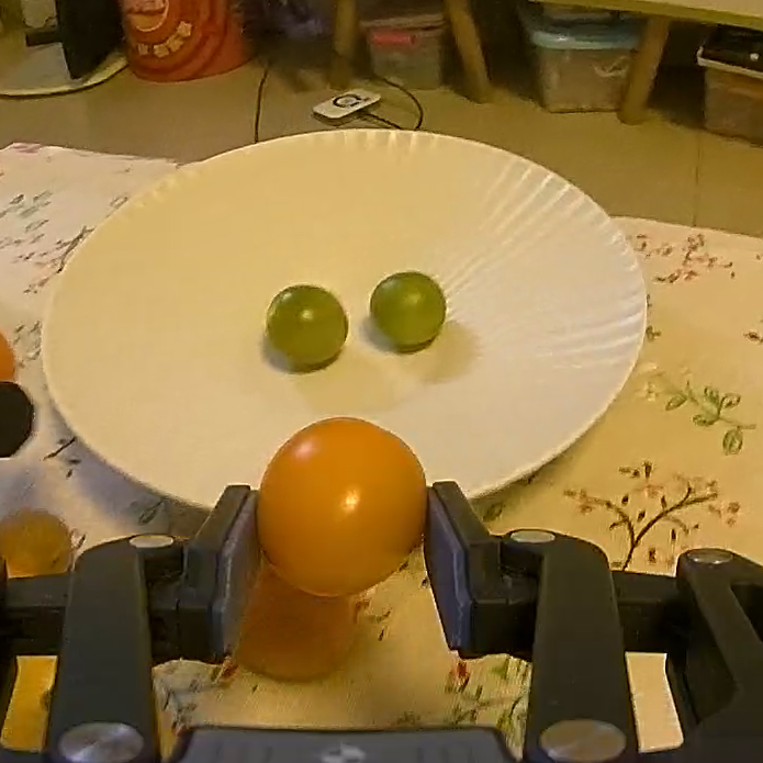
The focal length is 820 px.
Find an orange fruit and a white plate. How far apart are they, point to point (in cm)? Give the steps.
Orange fruit: pixel (344, 493), depth: about 13.4 cm
White plate: pixel (160, 369), depth: about 29.0 cm
Difference in the image plane: about 6.6 cm
Depth difference = 29.0 - 13.4 = 15.6 cm
Distance = sqrt(difference in the image plane^2 + depth difference^2) = sqrt(6.6^2 + 15.6^2) = 16.9 cm
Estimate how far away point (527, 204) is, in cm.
32.3
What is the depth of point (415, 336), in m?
0.30
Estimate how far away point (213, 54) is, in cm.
135.1
